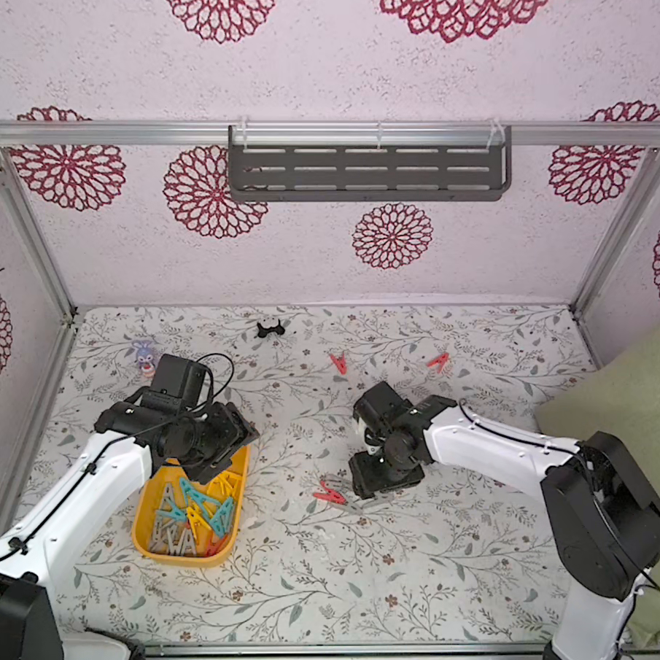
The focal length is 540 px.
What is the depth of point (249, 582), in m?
0.858
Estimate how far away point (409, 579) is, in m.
0.862
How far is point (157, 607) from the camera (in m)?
0.834
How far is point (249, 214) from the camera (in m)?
1.105
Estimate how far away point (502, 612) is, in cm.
82.9
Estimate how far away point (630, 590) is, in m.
0.508
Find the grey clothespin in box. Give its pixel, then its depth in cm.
(171, 535), 88.3 cm
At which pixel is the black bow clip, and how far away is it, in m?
(279, 329), 1.190 m
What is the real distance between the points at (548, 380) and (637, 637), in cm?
48.6
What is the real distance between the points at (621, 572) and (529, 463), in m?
0.118
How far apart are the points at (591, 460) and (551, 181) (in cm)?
71.7
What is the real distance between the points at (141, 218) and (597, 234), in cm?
95.5
